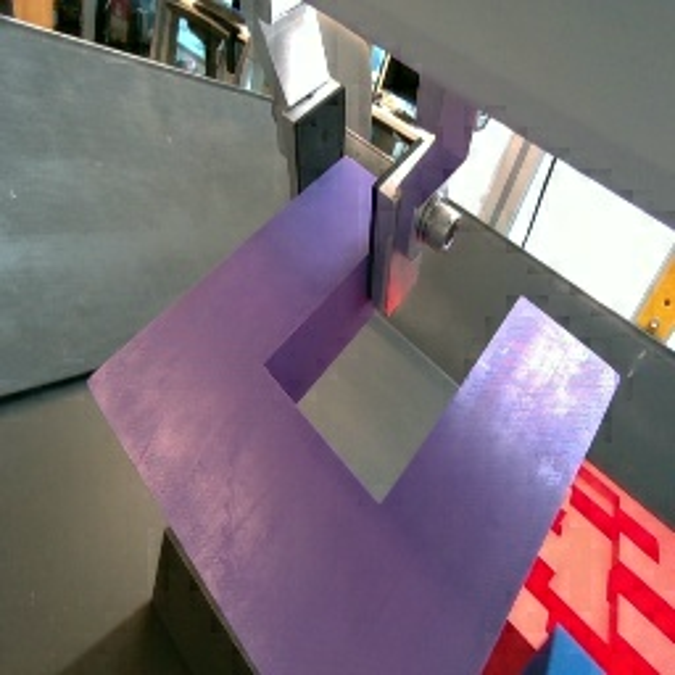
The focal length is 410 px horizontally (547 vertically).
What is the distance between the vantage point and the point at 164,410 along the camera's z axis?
4.03 inches

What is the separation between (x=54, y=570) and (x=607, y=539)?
1.332ft

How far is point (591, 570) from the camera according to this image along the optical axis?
309 mm

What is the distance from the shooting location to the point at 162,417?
10.1cm

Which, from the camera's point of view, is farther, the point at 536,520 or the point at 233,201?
the point at 233,201

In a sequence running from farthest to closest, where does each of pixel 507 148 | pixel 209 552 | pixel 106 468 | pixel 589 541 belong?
pixel 507 148
pixel 589 541
pixel 106 468
pixel 209 552

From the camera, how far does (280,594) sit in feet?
0.277

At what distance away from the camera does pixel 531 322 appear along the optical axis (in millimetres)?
116

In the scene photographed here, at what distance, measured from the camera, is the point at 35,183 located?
298 millimetres

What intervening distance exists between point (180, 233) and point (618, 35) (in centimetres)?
38.2

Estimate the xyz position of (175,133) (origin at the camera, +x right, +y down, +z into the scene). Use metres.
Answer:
(-0.152, -0.151, 0.403)

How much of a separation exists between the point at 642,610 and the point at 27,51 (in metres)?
0.564

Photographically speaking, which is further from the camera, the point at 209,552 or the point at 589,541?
the point at 589,541

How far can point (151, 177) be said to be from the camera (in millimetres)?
374

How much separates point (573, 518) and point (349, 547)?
0.339 metres

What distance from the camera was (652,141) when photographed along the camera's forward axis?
5.5 cm

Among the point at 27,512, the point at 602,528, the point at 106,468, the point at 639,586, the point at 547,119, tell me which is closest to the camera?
the point at 547,119

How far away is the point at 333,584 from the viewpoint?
0.085 meters

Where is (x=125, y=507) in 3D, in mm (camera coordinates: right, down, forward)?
(-126, 79, 252)

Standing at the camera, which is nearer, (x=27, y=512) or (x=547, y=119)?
(x=547, y=119)

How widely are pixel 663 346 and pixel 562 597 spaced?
0.289 m

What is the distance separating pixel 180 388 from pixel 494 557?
3.14 inches

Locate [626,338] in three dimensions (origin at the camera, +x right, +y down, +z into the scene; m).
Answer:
(0.330, 0.001, 0.454)
